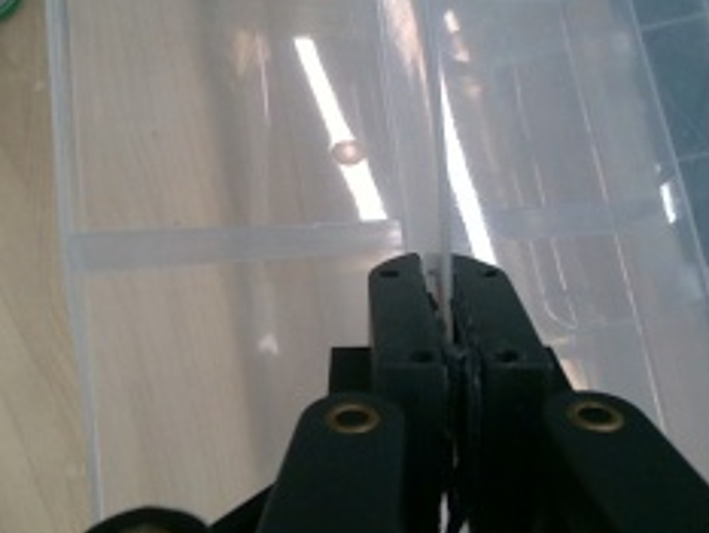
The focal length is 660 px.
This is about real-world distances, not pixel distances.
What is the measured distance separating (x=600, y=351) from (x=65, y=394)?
235mm

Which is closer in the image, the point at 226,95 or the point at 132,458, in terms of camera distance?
the point at 132,458

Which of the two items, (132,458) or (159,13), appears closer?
(132,458)

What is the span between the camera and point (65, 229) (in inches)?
10.65

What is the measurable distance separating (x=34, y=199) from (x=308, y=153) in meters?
0.120

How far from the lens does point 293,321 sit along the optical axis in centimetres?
29.4

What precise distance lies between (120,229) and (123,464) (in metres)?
0.095

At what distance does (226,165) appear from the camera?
302 mm

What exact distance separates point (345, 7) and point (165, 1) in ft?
0.295

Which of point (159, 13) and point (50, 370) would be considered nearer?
point (50, 370)

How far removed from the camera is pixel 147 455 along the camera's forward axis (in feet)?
0.863

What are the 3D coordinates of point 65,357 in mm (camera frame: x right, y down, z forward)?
(-113, 36, 263)

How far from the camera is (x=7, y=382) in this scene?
0.254m

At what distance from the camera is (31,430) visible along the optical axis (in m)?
0.253

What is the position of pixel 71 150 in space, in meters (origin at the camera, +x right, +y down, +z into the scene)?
(-0.119, -0.049, 0.283)

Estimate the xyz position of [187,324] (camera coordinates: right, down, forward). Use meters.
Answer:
(-0.070, 0.024, 0.280)

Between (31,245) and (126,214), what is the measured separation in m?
0.038

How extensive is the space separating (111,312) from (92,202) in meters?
0.047

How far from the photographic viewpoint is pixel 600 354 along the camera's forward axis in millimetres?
310

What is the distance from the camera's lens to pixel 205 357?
27.9cm

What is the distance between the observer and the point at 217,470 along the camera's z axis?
0.884 feet
